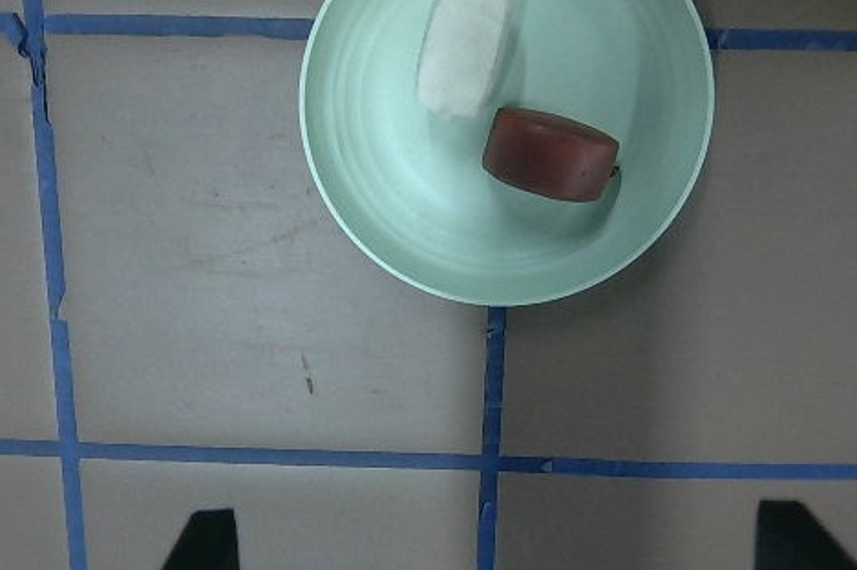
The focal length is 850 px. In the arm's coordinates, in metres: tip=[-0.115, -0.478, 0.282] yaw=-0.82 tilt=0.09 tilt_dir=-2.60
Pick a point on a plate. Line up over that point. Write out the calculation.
Plate: at (609, 48)
Going straight down, the gripper lands at: (462, 224)
Error right in the image: about 0.073 m
Error up in the image: about 0.089 m
Image right, in the arm's axes = (cos(yaw), sin(yaw)) = (cos(-0.82), sin(-0.82)) = (0.682, -0.731)
Image up, in the arm's axes = (-sin(yaw), cos(yaw)) = (0.731, 0.682)
Move = error right * image right + error up * image up = 0.073 * (0.682, -0.731) + 0.089 * (0.731, 0.682) = (0.115, 0.007) m
New position = tip + move = (-0.115, -0.478) + (0.115, 0.007) = (0.000, -0.471) m
Length of the move = sqrt(0.115^2 + 0.007^2) = 0.115 m
Lined up already (within 0.02 m)? 0.115 >= 0.02, so no
